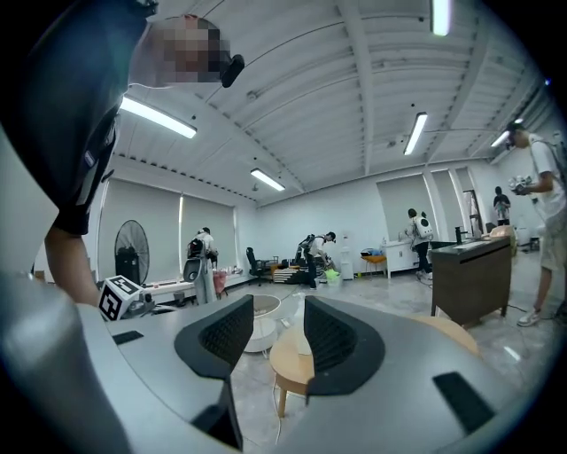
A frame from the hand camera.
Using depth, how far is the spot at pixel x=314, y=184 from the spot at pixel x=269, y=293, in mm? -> 3238 mm
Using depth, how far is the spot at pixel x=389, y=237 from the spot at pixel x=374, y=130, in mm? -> 2549 mm
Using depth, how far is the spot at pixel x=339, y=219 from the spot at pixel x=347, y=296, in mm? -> 2183 mm
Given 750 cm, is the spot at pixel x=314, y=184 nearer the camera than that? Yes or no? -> Yes
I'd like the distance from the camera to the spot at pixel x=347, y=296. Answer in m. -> 2.091 m
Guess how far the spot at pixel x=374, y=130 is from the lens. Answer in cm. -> 182.0 cm
